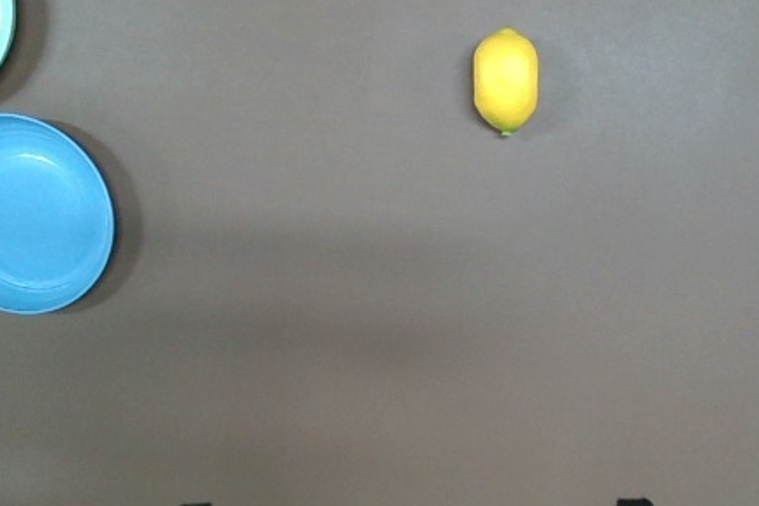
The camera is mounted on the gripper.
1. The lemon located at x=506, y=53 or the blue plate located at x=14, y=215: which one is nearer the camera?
That's the lemon.
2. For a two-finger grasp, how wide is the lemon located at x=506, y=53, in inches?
2.2 in, roughly.
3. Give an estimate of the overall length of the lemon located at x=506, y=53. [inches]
Around 3.7 in long.
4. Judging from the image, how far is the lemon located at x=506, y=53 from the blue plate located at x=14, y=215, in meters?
They're about 0.516 m apart.
